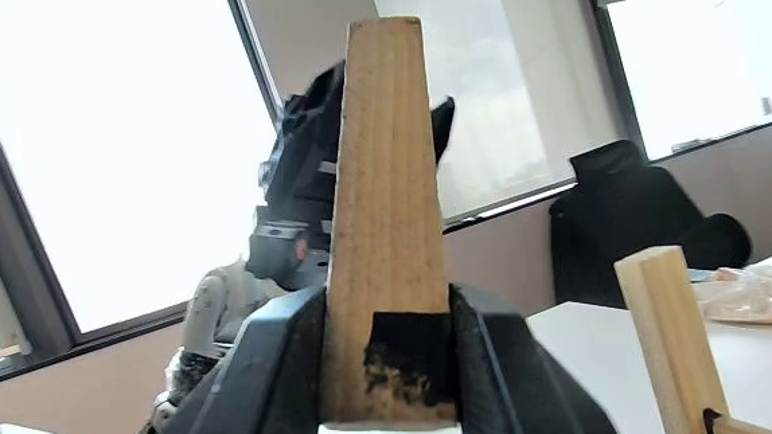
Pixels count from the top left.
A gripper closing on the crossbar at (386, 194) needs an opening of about 1.1 in.
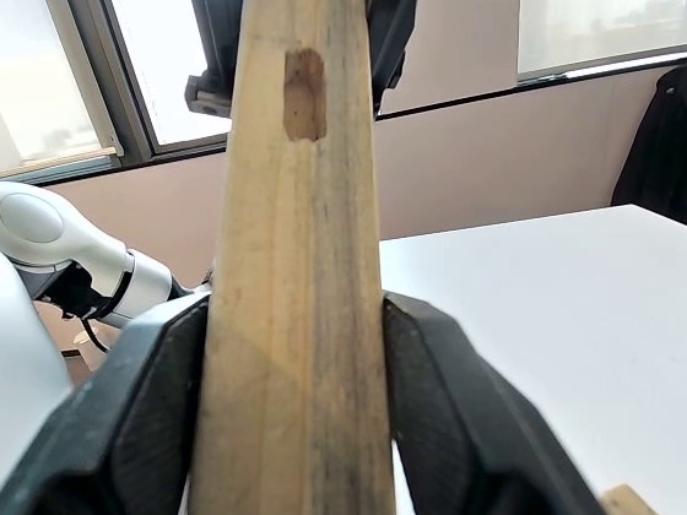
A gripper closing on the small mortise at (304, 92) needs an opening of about 0.5 in.
